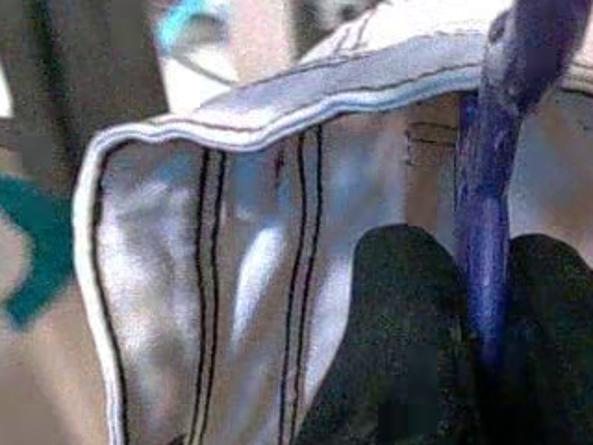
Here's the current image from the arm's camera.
How far is the spot at <549, 262> away from the spot at <555, 405>, in meters? Just the number. Answer: 0.019
What's the z-distance of the spot at <50, 101> from the camera, in meters? Just the number. Answer: 1.153
Estimate the camera's range to the spot at <555, 405>. [meters] Just the number. Answer: 0.063
Tell me the distance from the camera to the spot at <65, 102>. [meters] Just the number. Answer: 1.146
Identify whichever of the spot at <449, 438> and the spot at <328, 114> lies farther from the camera. Answer: spot at <328, 114>
Estimate the camera's range to the spot at <206, 230>. [meters] Just the number. Answer: 0.121
